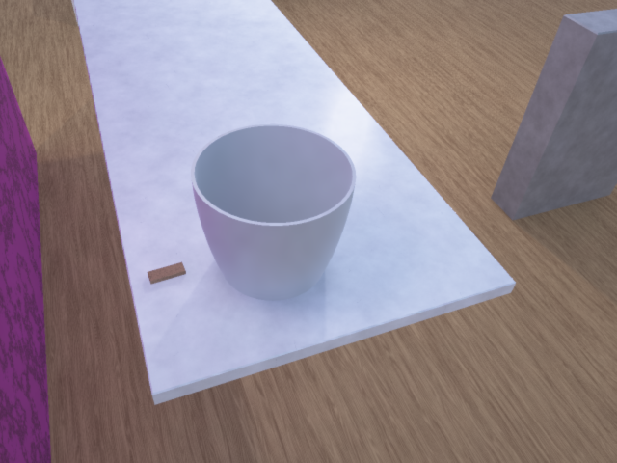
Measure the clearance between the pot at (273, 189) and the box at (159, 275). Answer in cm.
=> 5.1 cm
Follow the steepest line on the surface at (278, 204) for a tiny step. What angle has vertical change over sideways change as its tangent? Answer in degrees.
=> 77°
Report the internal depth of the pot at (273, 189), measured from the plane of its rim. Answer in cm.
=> 18.4 cm
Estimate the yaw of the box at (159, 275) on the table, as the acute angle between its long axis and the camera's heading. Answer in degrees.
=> 61°
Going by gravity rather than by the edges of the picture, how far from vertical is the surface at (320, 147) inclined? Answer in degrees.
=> 2°
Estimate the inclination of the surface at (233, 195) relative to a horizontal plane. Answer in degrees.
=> 79°
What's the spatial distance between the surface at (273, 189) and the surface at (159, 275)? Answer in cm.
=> 23.8 cm
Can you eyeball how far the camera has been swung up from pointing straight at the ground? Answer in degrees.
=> 46°
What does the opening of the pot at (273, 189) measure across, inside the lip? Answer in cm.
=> 22.5 cm
